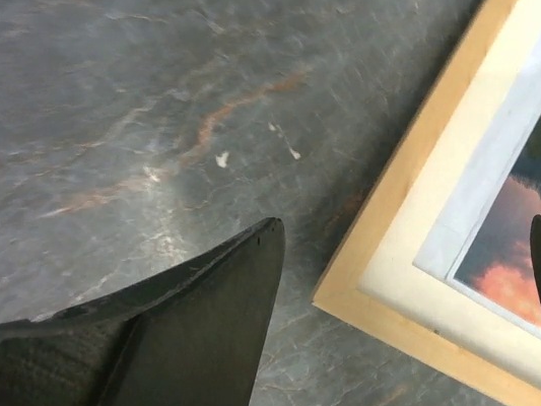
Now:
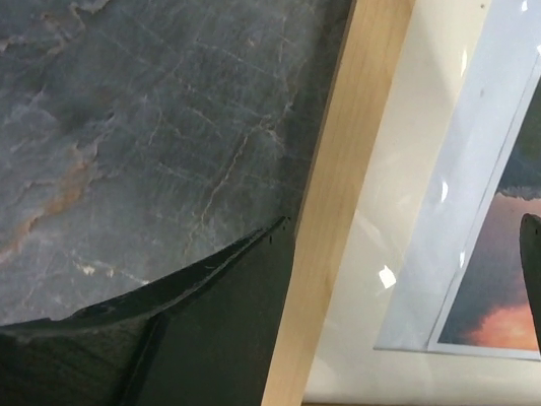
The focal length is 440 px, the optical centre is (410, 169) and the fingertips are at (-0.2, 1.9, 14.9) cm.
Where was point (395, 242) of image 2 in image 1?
[444, 183]
